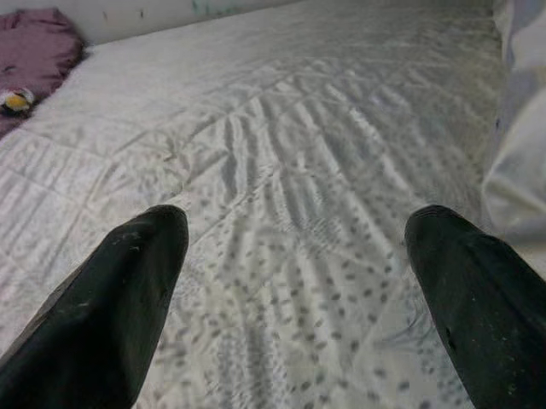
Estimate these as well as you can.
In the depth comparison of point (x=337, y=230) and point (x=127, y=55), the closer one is point (x=337, y=230).
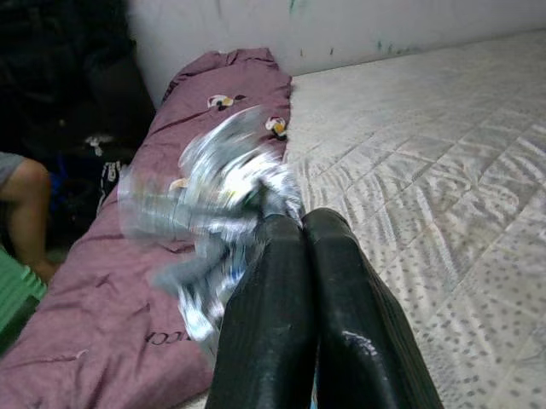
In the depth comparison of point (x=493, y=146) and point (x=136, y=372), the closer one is point (x=136, y=372).
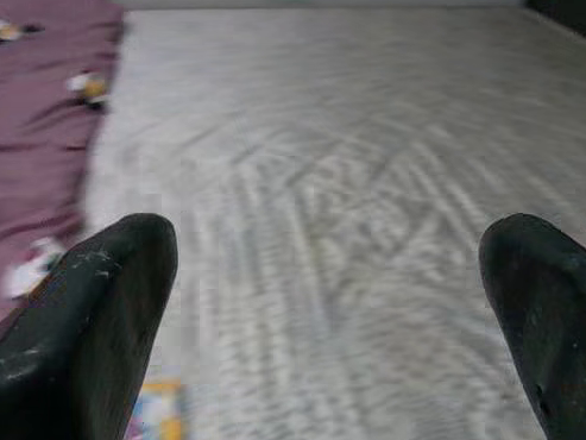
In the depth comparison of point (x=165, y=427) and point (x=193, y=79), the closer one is point (x=165, y=427).
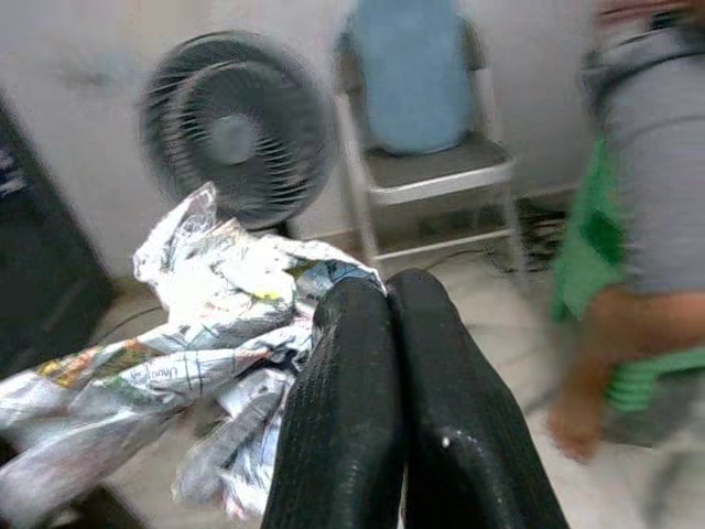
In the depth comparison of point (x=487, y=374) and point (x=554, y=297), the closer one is point (x=487, y=374).
